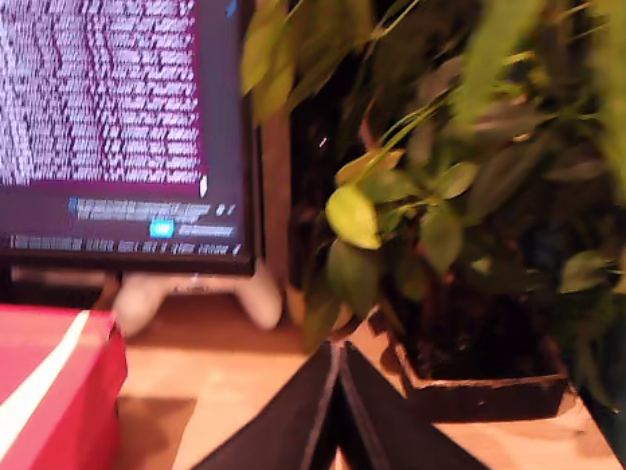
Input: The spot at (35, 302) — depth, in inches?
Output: 23.3 inches
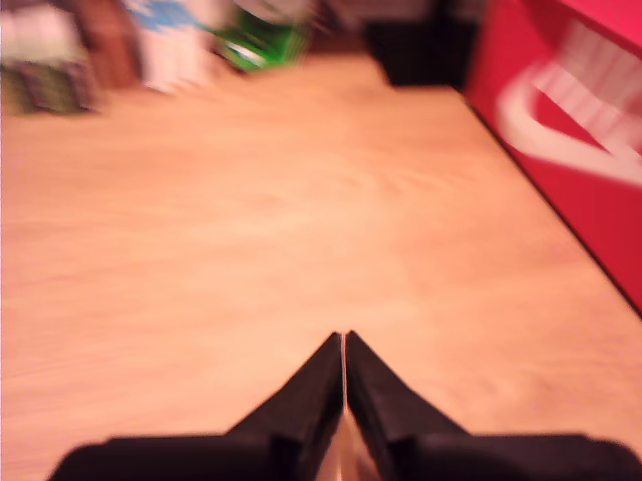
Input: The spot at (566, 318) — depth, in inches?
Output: 10.2 inches
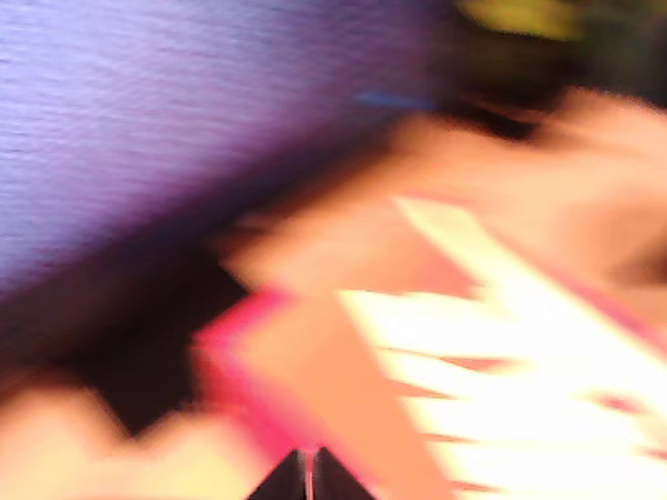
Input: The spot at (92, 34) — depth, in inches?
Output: 14.0 inches
